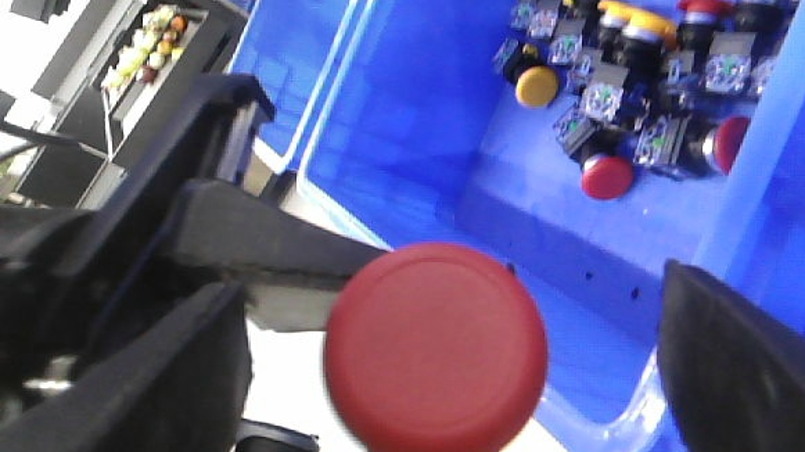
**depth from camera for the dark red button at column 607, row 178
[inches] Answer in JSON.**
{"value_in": 19.1}

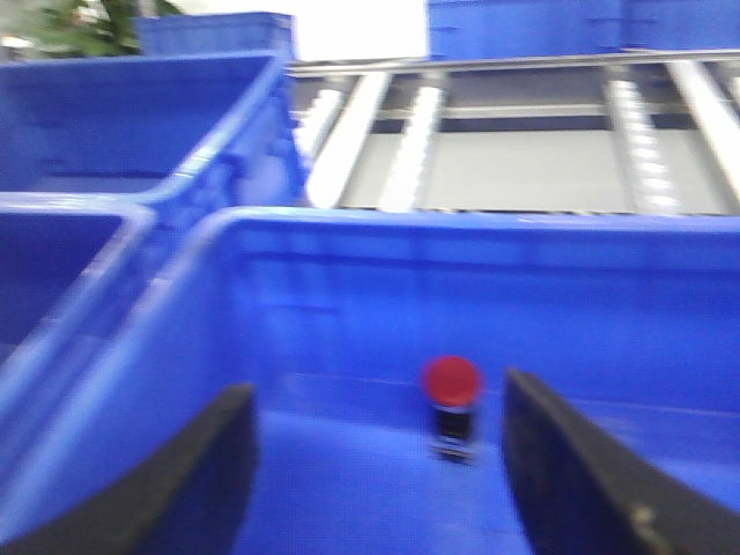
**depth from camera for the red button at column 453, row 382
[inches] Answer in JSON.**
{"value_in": 14.5}

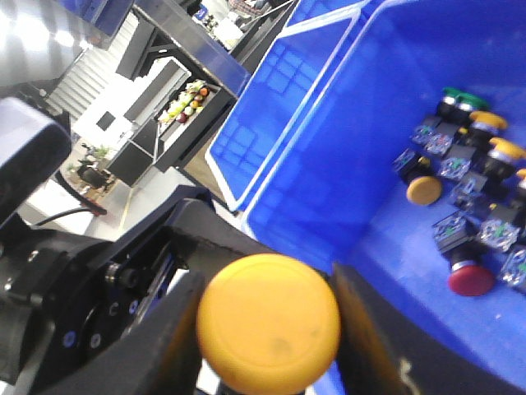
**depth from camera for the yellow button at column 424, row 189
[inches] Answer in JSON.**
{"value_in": 18.5}

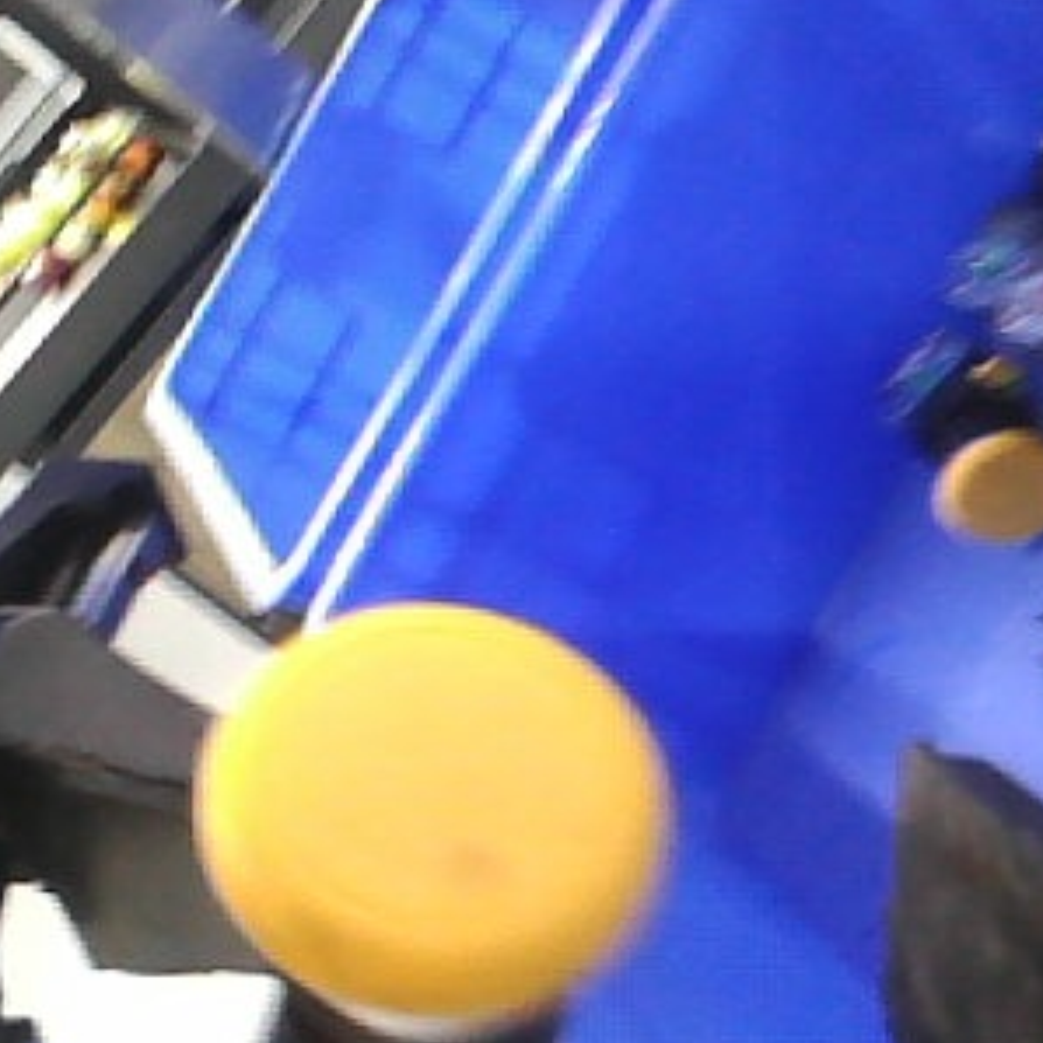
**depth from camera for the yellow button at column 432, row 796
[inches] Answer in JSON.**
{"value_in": 5.7}

